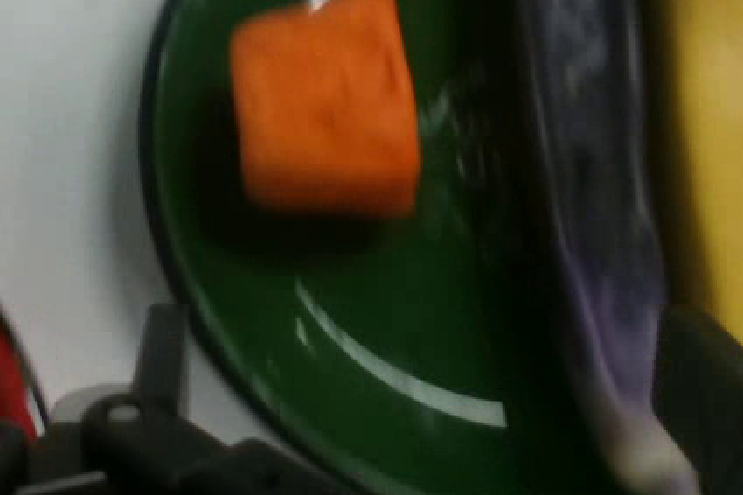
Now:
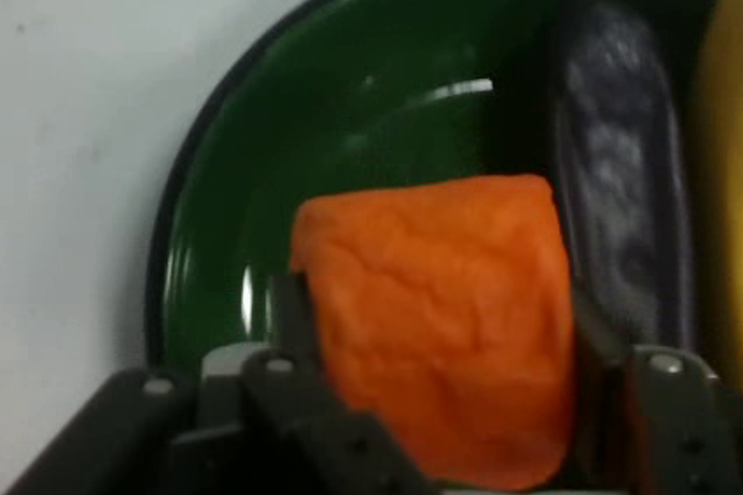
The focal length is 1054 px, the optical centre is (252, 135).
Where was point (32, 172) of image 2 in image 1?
[34, 9]
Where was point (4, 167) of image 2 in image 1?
[9, 4]
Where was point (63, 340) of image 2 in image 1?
[60, 157]
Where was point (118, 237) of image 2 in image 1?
[112, 69]
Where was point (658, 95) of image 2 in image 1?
out of view
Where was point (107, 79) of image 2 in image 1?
out of view
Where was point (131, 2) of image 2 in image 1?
out of view
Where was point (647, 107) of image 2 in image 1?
out of view
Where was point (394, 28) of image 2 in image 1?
out of view
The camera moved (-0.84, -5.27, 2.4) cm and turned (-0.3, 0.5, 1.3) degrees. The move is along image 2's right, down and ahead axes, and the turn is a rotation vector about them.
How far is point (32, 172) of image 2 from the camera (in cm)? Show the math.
Same point in image 1: (34, 9)
Lens distortion: small
Without the rotation = (34, 9) rotated by (0.3, -0.5, -1.3) degrees = (21, 8)
Shift in y = 8 − 172 = -164 px
Pixels from centre = 8 − 135 = -127 px
Depth = (focal length × move down − pixels from centre × move ahead) ÷ shift = (1054 × (-5.27) − (-127) × 2.4) ÷ (-164) = (-5554.58 − (-304.8)) ÷ (-164) = -5249.78 ÷ (-164) = 32.0 cm
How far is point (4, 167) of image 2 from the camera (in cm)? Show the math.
Same point in image 1: (9, 4)
Lens distortion: small
Without the rotation = (9, 4) rotated by (0.3, -0.5, -1.3) degrees = (-4, 4)
Shift in y = 4 − 167 = -163 px
Pixels from centre = 4 − 135 = -131 px
Depth = (focal length × move down − pixels from centre × move ahead) ÷ shift = (1054 × (-5.27) − (-131) × 2.4) ÷ (-163) = (-5554.58 − (-314.4)) ÷ (-163) = -5240.18 ÷ (-163) = 32.1 cm
